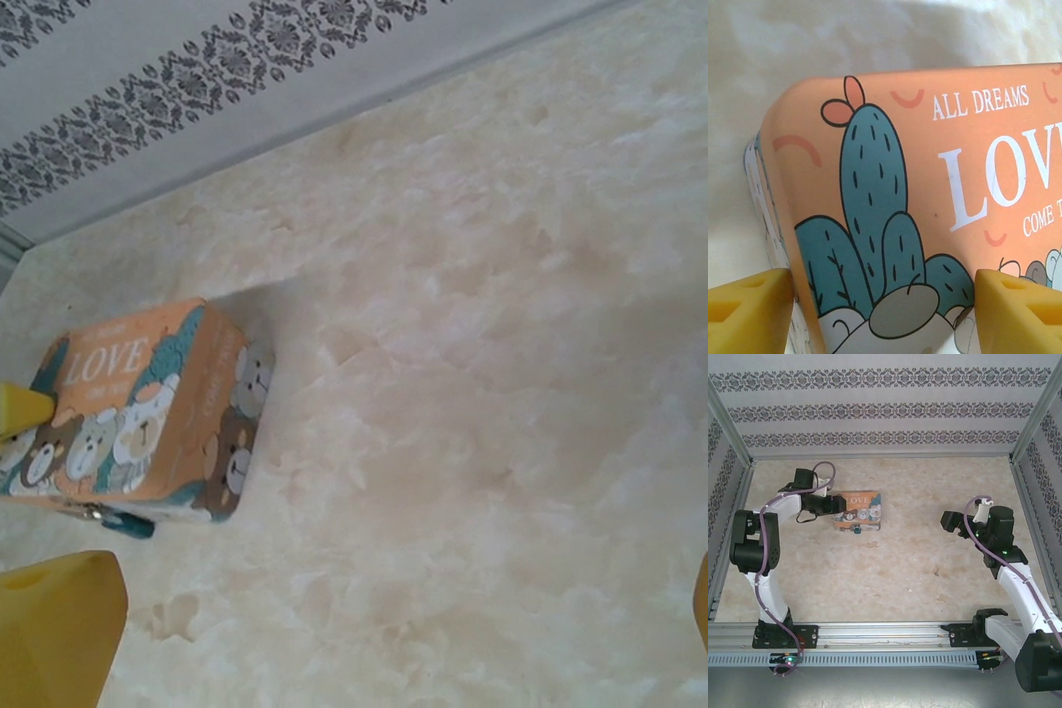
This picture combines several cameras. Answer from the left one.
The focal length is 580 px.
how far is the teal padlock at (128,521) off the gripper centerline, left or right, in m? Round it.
0.19 m to the left, approximately.
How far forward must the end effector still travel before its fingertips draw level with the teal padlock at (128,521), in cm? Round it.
Around 23 cm forward.
